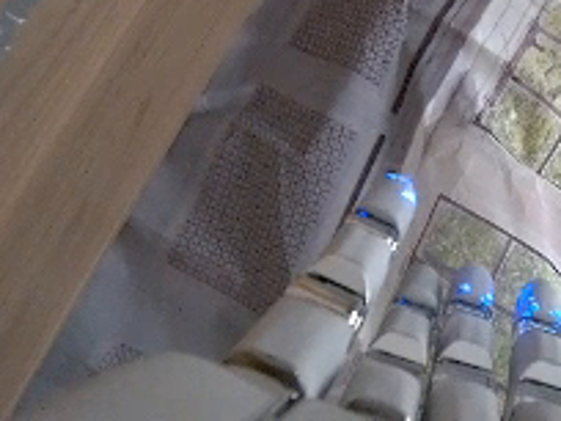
Comparing how far the spot at (507, 221) and the spot at (59, 81) are from the camera, the farther is the spot at (507, 221).
Comparing how far the spot at (254, 163) and the spot at (534, 243) are from the camera, the farther is the spot at (254, 163).
The range from the camera to the spot at (523, 171) is 50 cm.
Along the camera's viewing axis, the spot at (28, 229) is 45 cm out.
The spot at (28, 229) and the spot at (537, 138) sit about 36 cm from each other.
The spot at (537, 138) lies at roughly 50 cm from the camera.
